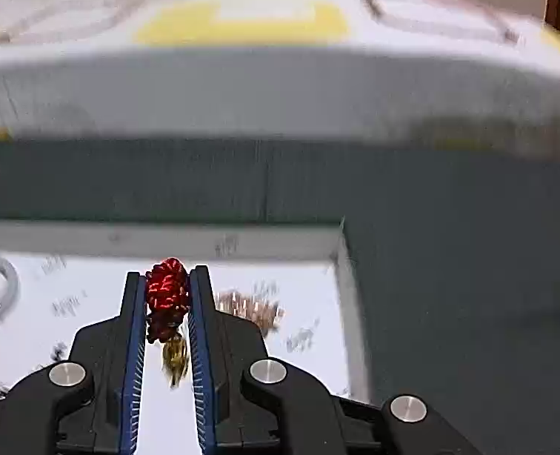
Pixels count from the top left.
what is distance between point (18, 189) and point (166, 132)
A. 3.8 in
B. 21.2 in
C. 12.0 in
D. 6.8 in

D

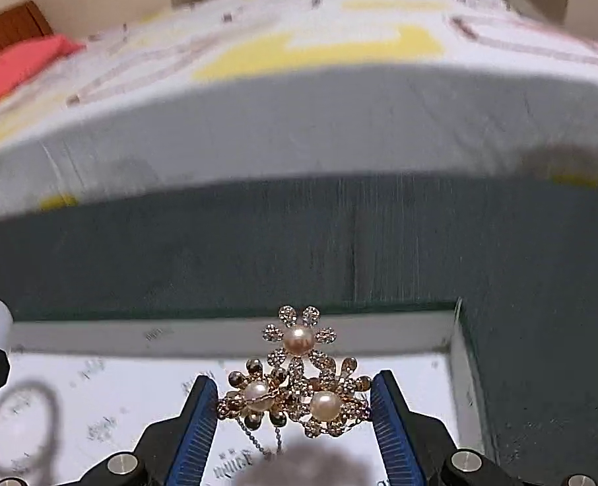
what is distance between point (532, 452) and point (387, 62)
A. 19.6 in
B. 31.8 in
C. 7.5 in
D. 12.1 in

D

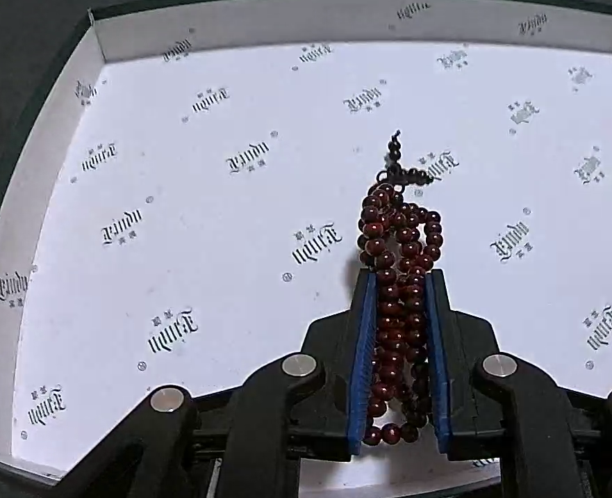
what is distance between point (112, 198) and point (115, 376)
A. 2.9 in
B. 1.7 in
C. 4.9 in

A

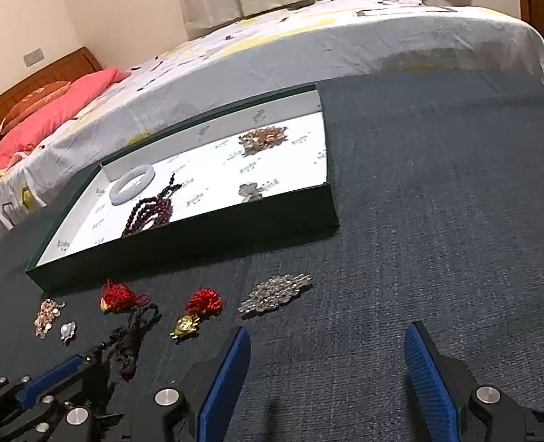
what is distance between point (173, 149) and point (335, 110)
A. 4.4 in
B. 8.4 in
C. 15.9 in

B

